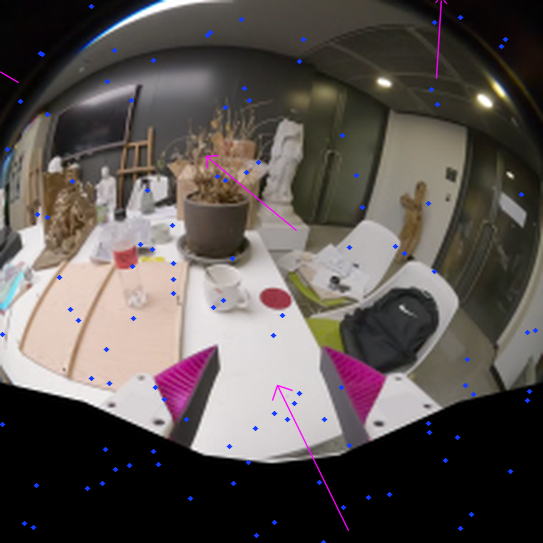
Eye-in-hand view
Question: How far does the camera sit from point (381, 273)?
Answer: 45 inches

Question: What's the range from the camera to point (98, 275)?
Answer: 20 inches

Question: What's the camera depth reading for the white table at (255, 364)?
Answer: 16 inches

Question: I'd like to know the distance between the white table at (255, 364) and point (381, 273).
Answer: 40 inches

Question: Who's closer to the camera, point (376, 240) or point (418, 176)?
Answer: point (376, 240)

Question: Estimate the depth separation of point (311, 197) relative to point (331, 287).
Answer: 87 inches

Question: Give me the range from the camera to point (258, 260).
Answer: 30 inches

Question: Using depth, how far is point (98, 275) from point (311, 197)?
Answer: 130 inches

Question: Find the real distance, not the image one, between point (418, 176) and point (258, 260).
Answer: 137 inches

